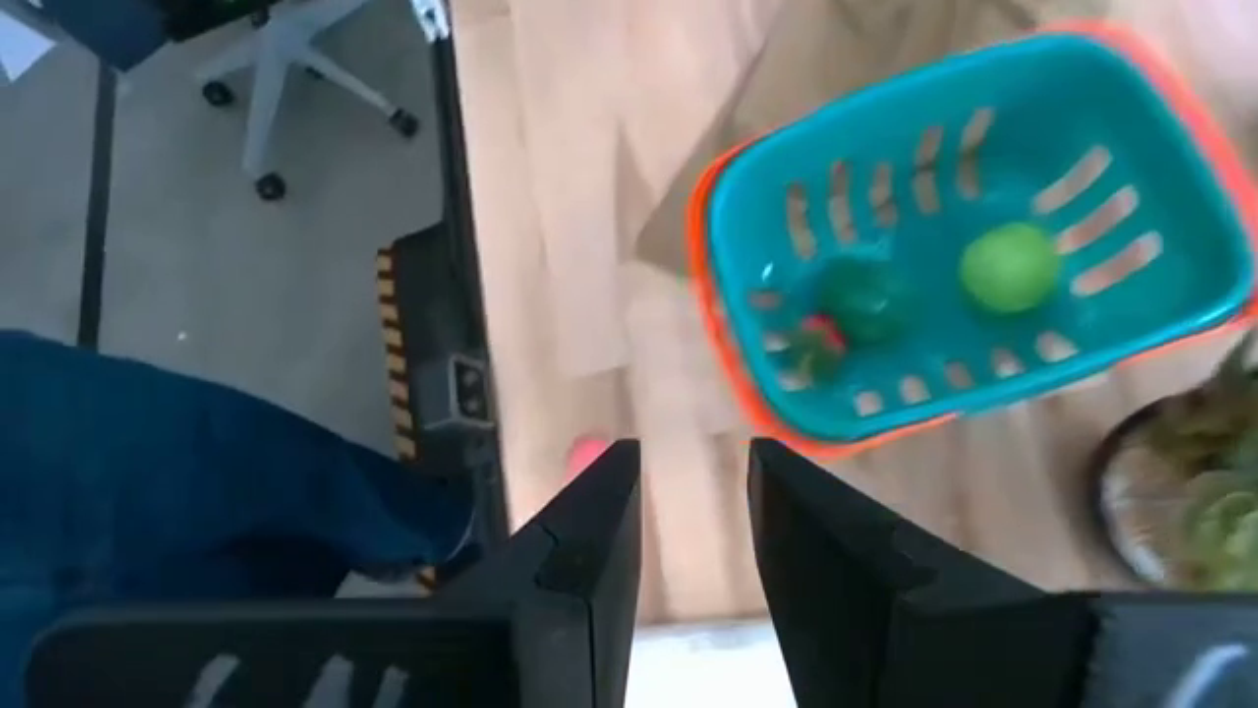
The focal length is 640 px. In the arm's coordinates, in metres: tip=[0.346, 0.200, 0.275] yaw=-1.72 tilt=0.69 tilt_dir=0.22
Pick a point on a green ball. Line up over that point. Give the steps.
Green ball: at (1011, 262)
Going straight down, the gripper lands at: (798, 515)
Error right in the picture ≈ 0.119 m
Error up in the picture ≈ 0.125 m
Picture right, in the arm's axes = (cos(yaw), sin(yaw)) = (cos(-1.72), sin(-1.72)) = (-0.149, -0.989)
Picture up, in the arm's axes = (-sin(yaw), cos(yaw)) = (0.989, -0.149)
Move = error right × picture right + error up × picture up = 0.119 × (-0.149, -0.989) + 0.125 × (0.989, -0.149) = (0.106, -0.136) m
Goal = tip + move = (0.346, 0.200) + (0.106, -0.136) = (0.452, 0.064) m
Length of the move = √(0.106² + (-0.136)²) = 0.172 m
Already lined up (within 0.02 m)? 0.172 ≥ 0.02, so no
